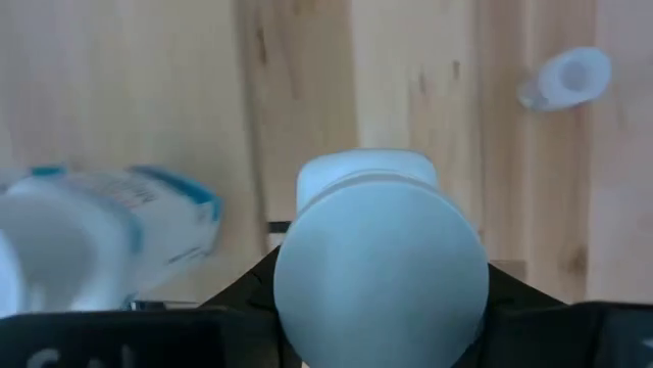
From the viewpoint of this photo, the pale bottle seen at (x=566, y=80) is 0.19 metres away.
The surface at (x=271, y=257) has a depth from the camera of 0.08 metres.
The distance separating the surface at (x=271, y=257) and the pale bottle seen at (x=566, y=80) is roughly 0.20 metres.
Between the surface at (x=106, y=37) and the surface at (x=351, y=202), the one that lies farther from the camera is the surface at (x=106, y=37).
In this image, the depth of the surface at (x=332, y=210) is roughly 0.06 metres.
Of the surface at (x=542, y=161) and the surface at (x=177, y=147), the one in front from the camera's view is the surface at (x=177, y=147).
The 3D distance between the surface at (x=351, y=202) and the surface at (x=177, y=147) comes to 0.12 metres.
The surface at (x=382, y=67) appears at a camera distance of 0.27 metres.
